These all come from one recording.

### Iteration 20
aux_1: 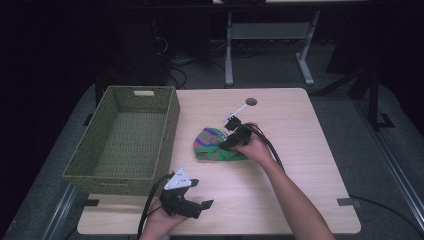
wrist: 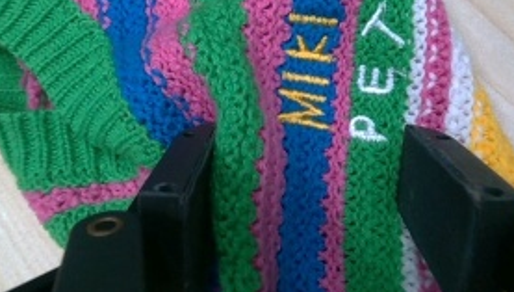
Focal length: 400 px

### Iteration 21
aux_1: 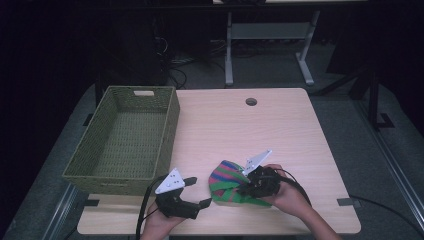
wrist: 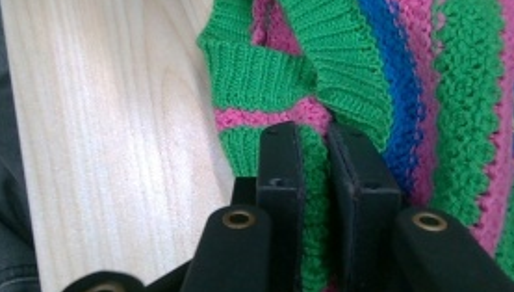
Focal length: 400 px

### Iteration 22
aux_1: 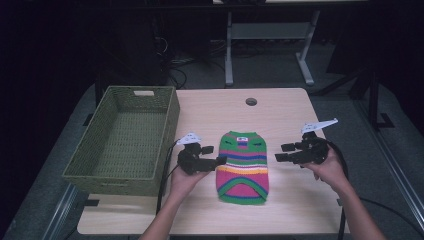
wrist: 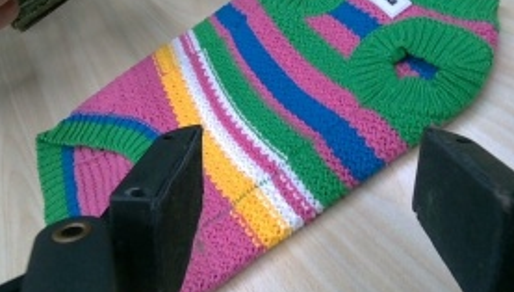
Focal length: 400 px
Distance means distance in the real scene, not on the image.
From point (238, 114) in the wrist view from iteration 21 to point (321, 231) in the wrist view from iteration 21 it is 1.6 inches.
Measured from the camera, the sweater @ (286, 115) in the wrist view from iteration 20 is 3.7 inches away.
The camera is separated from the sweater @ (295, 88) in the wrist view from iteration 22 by 8.5 inches.
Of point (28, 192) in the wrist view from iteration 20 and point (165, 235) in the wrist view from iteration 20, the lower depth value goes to point (165, 235) in the wrist view from iteration 20.
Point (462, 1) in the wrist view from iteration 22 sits 7.9 inches from the camera.
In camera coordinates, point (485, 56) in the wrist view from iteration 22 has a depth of 6.9 inches.
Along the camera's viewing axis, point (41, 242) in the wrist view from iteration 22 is 2.6 inches out.
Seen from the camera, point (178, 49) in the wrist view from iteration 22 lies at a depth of 10.5 inches.
